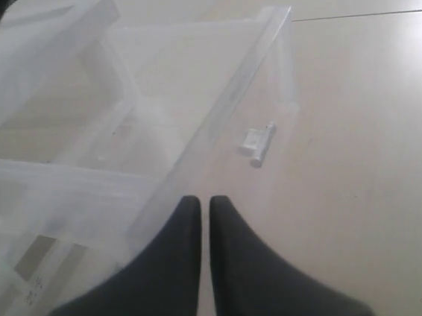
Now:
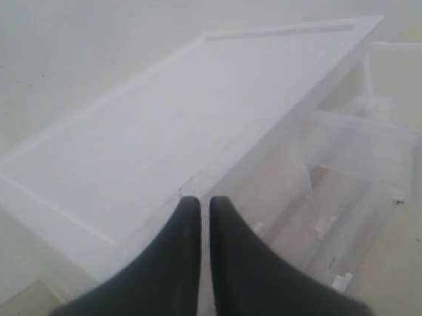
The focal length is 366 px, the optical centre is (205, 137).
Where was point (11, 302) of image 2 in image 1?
out of view
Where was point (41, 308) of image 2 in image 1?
out of view
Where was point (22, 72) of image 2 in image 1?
out of view
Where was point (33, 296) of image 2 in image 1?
out of view
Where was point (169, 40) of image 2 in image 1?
out of view
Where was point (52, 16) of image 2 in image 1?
out of view
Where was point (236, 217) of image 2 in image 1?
on the gripper
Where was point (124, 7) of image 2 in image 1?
out of view
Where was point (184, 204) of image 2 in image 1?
on the gripper
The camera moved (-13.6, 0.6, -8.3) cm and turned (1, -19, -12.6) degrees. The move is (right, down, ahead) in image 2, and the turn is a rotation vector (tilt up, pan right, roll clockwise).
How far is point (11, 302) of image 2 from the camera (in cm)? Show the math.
Same point in image 1: out of view, so can't triangulate
Depth by eye: about 50.3 cm
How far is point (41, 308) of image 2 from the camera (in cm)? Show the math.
Same point in image 1: out of view, so can't triangulate
Depth by eye: about 47.9 cm
